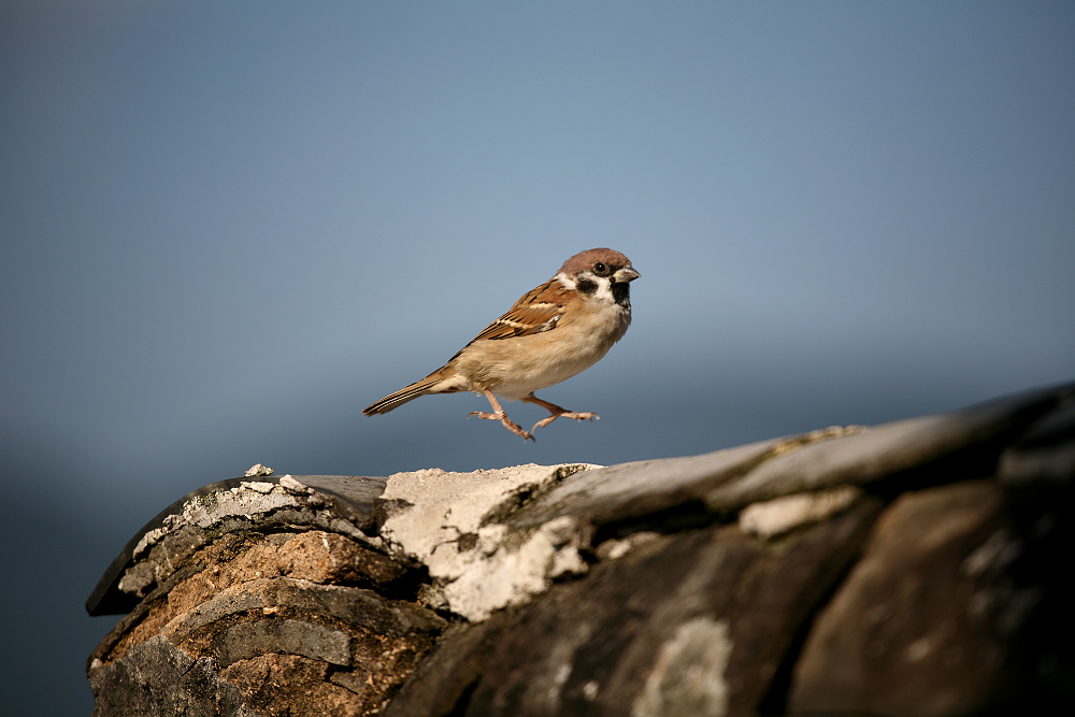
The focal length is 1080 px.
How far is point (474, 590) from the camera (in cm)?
29.5
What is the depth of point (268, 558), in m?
0.325
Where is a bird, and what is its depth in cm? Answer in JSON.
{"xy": [539, 341], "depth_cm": 47.2}
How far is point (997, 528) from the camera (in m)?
0.220
